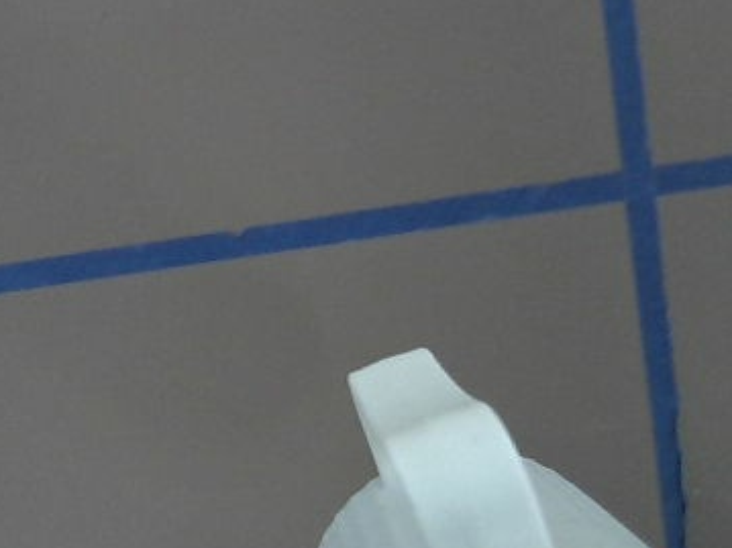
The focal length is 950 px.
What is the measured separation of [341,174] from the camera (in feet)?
1.051

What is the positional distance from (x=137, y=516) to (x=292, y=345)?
8.4cm

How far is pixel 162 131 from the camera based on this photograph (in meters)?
0.317

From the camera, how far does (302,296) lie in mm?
325

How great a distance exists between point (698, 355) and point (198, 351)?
0.170m

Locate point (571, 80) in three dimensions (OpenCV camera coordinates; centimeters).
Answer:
(6.6, -6.3, 31.9)

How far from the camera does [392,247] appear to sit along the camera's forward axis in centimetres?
32.4

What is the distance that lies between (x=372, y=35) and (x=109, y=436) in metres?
0.165

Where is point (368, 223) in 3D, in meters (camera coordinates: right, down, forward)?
(0.000, -0.017, 0.323)

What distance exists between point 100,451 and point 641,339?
0.191 meters

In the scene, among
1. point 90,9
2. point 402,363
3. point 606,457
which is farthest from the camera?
point 606,457

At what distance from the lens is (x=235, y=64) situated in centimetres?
31.5

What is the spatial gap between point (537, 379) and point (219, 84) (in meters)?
0.147

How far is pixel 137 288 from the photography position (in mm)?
323

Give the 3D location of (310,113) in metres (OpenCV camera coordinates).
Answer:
(-0.019, -0.053, 0.318)

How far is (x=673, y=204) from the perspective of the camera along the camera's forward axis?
0.325 m

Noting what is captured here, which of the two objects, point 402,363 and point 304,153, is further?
point 304,153

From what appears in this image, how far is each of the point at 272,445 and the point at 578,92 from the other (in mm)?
157

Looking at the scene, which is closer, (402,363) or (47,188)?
(402,363)

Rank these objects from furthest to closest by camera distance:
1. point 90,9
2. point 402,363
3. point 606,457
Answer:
point 606,457
point 90,9
point 402,363

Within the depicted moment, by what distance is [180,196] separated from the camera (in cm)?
31.9

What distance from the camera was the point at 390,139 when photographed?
1.048 feet

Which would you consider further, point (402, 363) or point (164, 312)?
point (164, 312)
